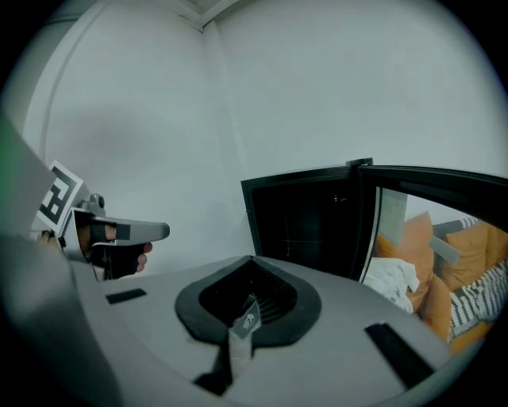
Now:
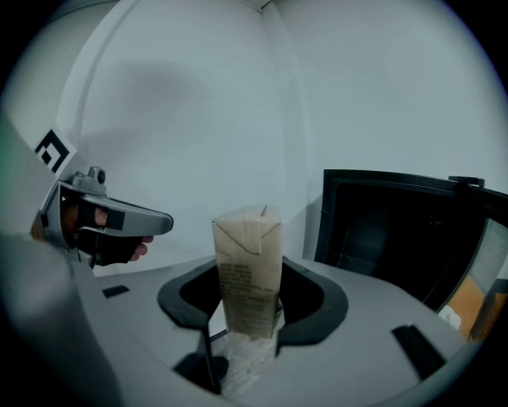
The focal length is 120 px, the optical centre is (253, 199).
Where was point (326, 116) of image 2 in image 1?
[253, 130]
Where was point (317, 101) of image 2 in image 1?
[244, 118]
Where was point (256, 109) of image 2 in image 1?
[192, 133]
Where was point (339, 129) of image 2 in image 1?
[264, 140]
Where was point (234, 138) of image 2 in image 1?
[175, 164]
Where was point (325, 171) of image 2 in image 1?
[242, 182]
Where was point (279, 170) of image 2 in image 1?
[221, 182]
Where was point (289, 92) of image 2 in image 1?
[221, 112]
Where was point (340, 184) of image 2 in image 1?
[253, 189]
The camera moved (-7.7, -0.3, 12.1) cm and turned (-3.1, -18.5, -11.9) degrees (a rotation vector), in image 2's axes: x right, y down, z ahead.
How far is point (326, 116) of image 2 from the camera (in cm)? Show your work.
Same point in image 1: (253, 130)
Lens distortion: too large to triangulate
Depth ≈ 49.0 cm
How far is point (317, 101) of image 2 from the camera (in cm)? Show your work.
Same point in image 1: (244, 118)
Lens distortion: too large to triangulate
Depth ≈ 49.9 cm
